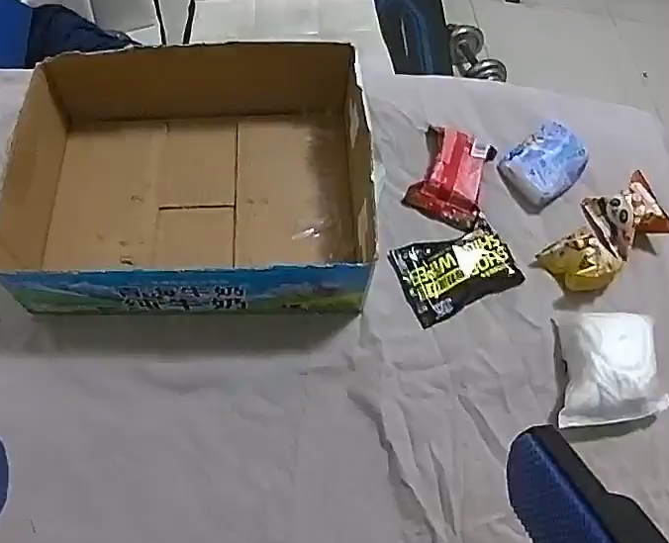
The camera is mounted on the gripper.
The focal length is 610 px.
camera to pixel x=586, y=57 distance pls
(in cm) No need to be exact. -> 181 cm.
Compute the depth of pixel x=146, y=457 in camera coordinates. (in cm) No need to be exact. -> 48 cm.
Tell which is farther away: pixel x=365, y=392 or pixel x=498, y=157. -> Pixel x=498, y=157.
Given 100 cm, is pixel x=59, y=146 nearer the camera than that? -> Yes.
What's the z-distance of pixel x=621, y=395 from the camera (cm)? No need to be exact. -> 50 cm.
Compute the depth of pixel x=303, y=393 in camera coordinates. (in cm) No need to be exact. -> 52 cm.
